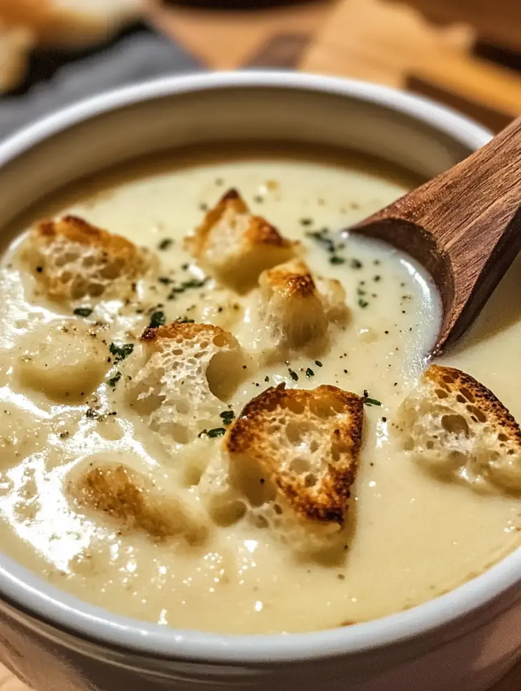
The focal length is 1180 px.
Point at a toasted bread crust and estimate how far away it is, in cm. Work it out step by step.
Pixel: (335, 452)
Edge pixels: (260, 394), (348, 497)
Size in the image = √((348 − 260)² + (497 − 394)²) = 135 px
True size ≈ 2.6 cm
Distance = focal length × true size / size in the image = 1180 × 2.6 / 135 = 22.7 cm
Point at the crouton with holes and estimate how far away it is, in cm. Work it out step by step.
Pixel: (298, 459)
Edge pixels: (297, 547), (298, 390)
Size in the image = √((298 − 297)² + (547 − 390)²) = 157 px
True size ≈ 3.0 cm
Distance = focal length × true size / size in the image = 1180 × 3.0 / 157 = 22.5 cm
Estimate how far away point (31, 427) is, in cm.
24.5
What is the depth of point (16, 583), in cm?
20.2
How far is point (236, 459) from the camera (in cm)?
22.4
